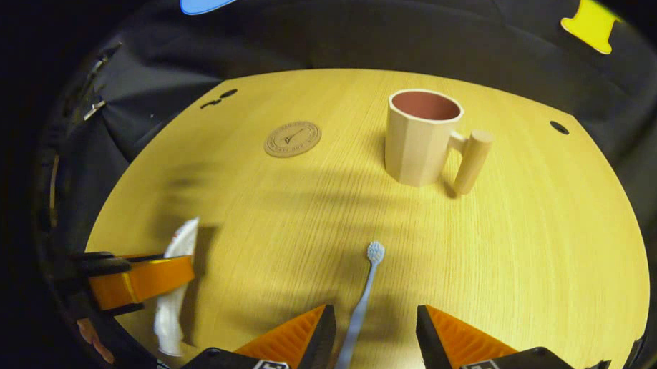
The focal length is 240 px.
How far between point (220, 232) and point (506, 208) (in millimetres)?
348

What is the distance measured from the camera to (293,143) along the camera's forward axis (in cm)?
34.7

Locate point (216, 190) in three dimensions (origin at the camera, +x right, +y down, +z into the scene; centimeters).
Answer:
(-16.7, 0.5, 31.1)

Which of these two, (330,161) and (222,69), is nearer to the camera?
(330,161)

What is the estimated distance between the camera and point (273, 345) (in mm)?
86

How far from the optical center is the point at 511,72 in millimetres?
350

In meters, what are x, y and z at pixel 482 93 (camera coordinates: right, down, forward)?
(0.333, -0.254, 0.400)

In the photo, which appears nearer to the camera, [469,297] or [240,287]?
[469,297]

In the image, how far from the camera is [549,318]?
4.18 inches

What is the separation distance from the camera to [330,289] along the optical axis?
0.190 m

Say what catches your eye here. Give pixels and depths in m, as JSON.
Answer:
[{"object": "cup", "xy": [421, 136], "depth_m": 0.197}, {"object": "toothbrush", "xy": [359, 314], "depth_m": 0.167}, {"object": "worktop", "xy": [525, 268], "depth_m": 0.154}, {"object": "coaster", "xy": [292, 138], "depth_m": 0.357}]

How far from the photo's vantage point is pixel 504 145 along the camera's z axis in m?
0.278

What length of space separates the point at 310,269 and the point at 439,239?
13.3cm

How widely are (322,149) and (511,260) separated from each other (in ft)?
0.946

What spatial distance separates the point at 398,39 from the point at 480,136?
0.414 metres

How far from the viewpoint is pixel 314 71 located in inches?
22.08

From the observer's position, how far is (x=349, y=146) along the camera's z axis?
319 millimetres

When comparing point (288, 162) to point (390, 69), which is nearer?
point (288, 162)
